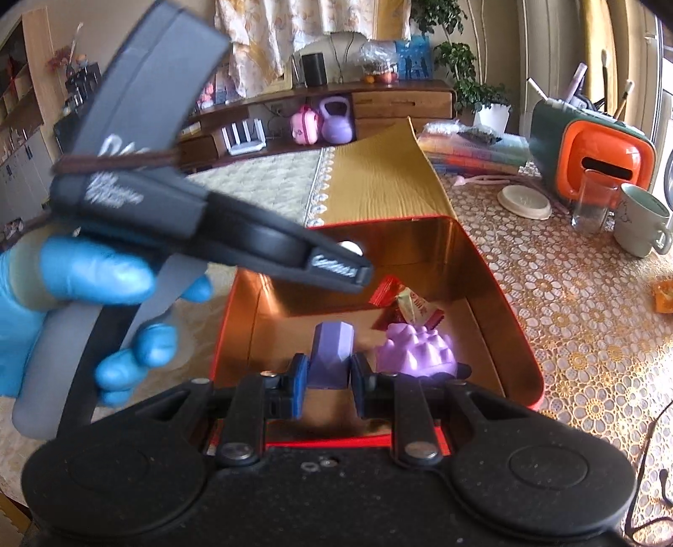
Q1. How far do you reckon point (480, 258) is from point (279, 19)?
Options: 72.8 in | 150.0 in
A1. 72.8 in

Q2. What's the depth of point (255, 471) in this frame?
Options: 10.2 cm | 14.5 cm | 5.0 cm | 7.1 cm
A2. 5.0 cm

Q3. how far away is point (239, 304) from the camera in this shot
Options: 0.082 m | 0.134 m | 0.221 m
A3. 0.221 m

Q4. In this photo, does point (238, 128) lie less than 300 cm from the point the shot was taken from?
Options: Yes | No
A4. Yes

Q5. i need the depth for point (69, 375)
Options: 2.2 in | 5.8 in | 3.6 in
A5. 3.6 in

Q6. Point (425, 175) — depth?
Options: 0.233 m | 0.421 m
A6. 0.421 m

